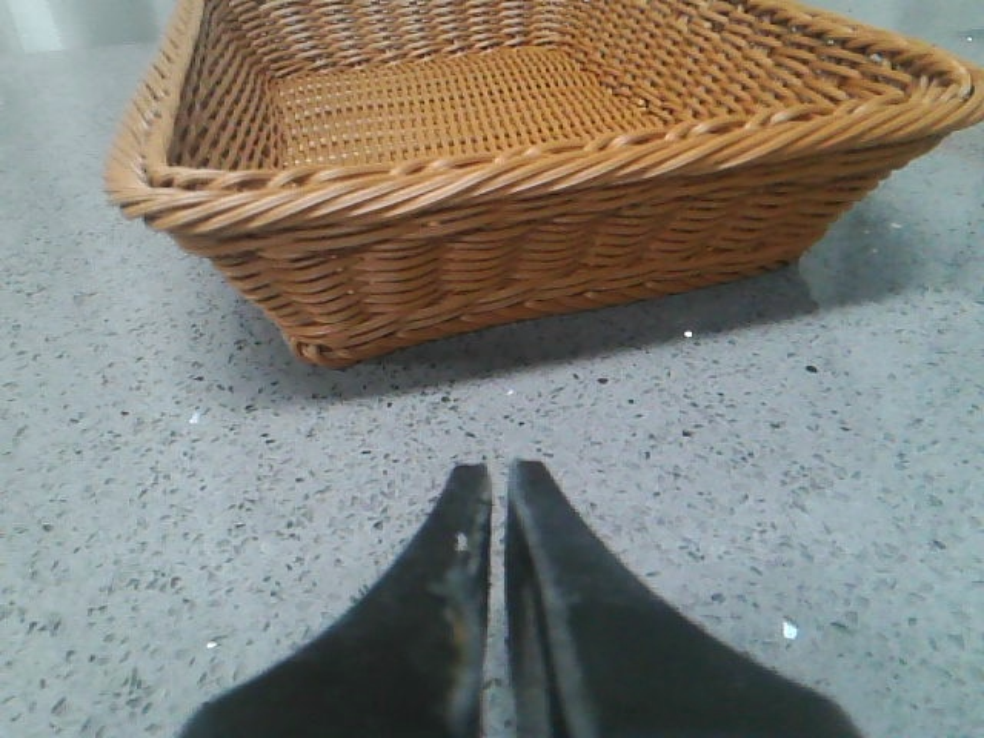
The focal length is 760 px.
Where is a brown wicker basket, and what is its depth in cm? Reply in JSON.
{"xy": [523, 171], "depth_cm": 17.3}
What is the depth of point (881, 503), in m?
0.17
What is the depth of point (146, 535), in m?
0.17
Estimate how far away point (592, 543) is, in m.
0.09
